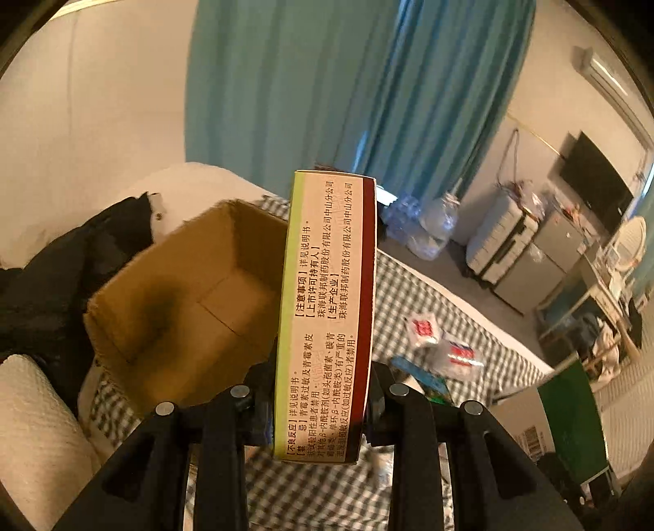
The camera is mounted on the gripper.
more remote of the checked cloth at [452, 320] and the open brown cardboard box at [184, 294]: checked cloth
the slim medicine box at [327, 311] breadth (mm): 31
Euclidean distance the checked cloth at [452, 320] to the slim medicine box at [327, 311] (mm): 446
